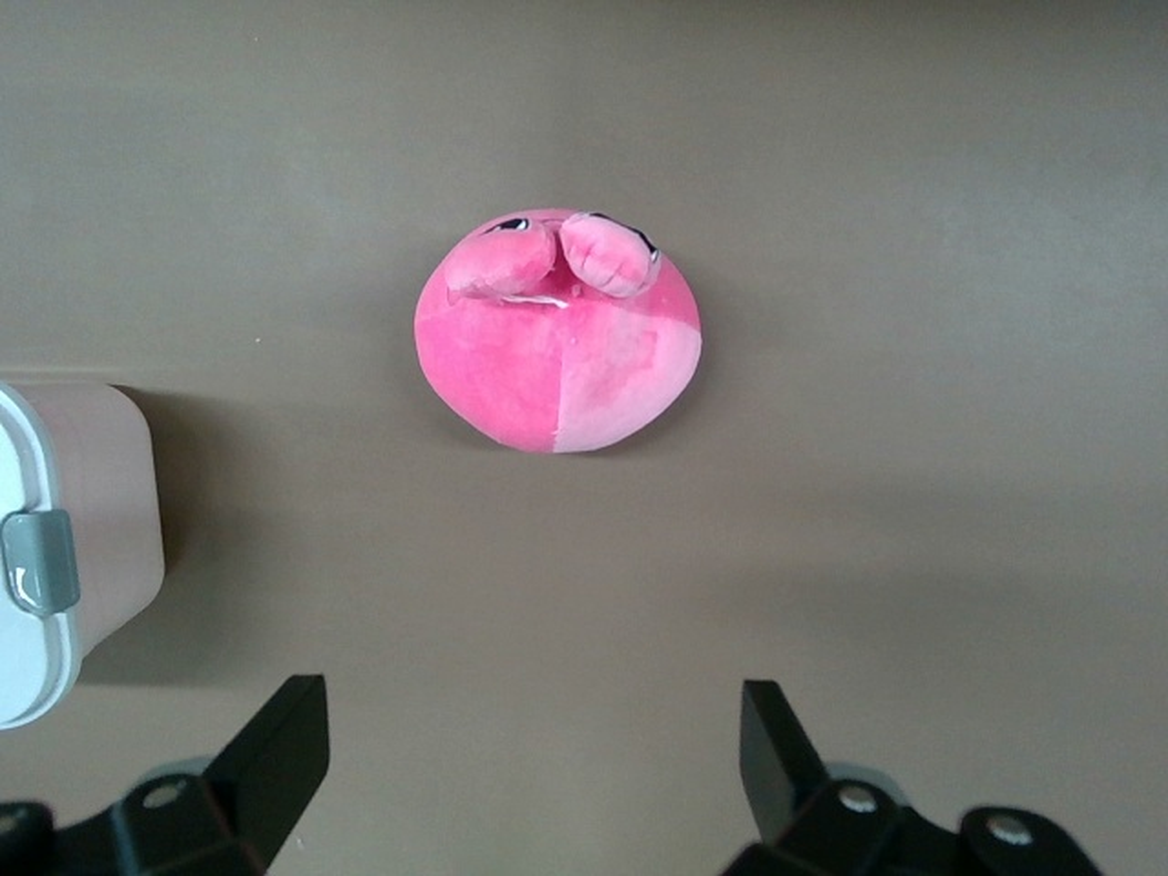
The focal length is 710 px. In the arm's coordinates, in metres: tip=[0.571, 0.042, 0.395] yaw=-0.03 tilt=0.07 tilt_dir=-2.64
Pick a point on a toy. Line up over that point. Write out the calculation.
Toy: pixel (557, 329)
Where the gripper would land: (599, 441)
Gap right in the image ≈ -0.019 m
Gap up in the image ≈ 0.085 m
Image right, in the arm's axes = (cos(yaw), sin(yaw)) = (cos(-0.03), sin(-0.03)) = (1.000, -0.030)
Image up, in the arm's axes = (-sin(yaw), cos(yaw)) = (0.030, 1.000)
Move = gap right × image right + gap up × image up = -0.019 × (1.000, -0.030) + 0.085 × (0.030, 1.000) = (-0.016, 0.086) m
Goal = tip + move = (0.571, 0.042) + (-0.016, 0.086) = (0.555, 0.128) m
Distance to move = √((-0.016)² + 0.086²) = 0.087 m
Lined up already (within 0.02 m)? 0.087 ≥ 0.02, so no
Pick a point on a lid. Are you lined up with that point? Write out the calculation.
Lid: pixel (39, 561)
Where the gripper would land: (599, 441)
Gap right in the image ≈ -0.331 m
Gap up in the image ≈ -0.047 m
Image right, in the arm's axes = (cos(yaw), sin(yaw)) = (cos(-0.03), sin(-0.03)) = (1.000, -0.030)
Image up, in the arm's axes = (-sin(yaw), cos(yaw)) = (0.030, 1.000)
Move = gap right × image right + gap up × image up = -0.331 × (1.000, -0.030) + (-0.047) × (0.030, 1.000) = (-0.332, -0.037) m
Goal = tip + move = (0.571, 0.042) + (-0.332, -0.037) = (0.239, 0.005) m
Distance to move = √((-0.332)² + (-0.037)²) = 0.334 m
Lined up (within 0.02 m)? 0.334 ≥ 0.02, so no
